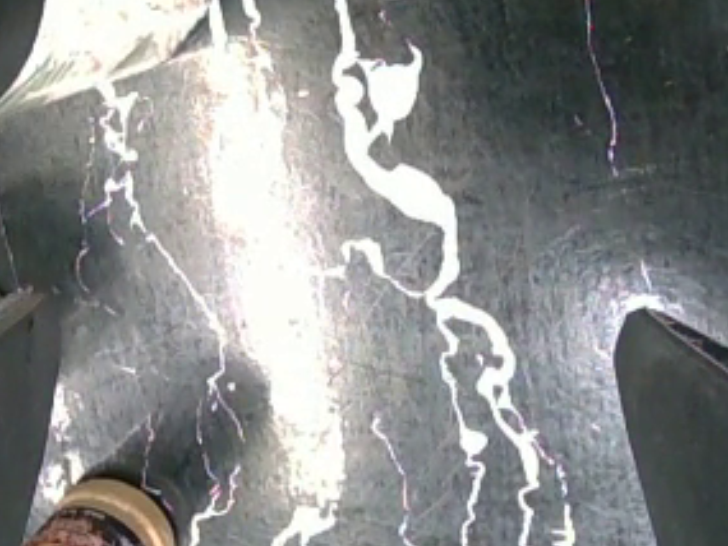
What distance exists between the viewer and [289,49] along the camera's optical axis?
0.252 m

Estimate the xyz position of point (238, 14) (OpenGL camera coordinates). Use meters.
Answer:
(-0.032, 0.066, -0.252)

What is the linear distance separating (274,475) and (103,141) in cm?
10.7

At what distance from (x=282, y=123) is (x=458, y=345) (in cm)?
7.5

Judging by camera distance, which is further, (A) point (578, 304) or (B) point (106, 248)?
(B) point (106, 248)

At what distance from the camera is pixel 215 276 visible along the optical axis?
0.278 m

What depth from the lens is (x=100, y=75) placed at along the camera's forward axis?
21.8cm

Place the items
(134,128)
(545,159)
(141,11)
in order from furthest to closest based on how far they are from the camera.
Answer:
(134,128), (545,159), (141,11)

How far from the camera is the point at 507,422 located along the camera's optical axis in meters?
0.272

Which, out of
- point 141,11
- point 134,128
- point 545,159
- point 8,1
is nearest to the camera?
point 8,1

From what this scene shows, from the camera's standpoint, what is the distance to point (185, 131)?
0.871ft

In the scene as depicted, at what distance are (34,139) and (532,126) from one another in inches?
5.41

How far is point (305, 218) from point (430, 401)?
2.38 inches

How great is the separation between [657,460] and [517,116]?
0.127m

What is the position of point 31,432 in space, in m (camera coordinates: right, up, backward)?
(-0.046, -0.022, -0.140)

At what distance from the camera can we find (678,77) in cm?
23.3

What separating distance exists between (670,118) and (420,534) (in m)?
0.135

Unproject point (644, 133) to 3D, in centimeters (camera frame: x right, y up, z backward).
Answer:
(6.7, 3.4, -23.9)

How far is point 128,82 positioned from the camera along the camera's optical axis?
0.868 feet

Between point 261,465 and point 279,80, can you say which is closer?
point 279,80

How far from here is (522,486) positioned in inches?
10.91

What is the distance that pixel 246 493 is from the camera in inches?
11.74

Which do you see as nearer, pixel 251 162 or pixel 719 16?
pixel 719 16
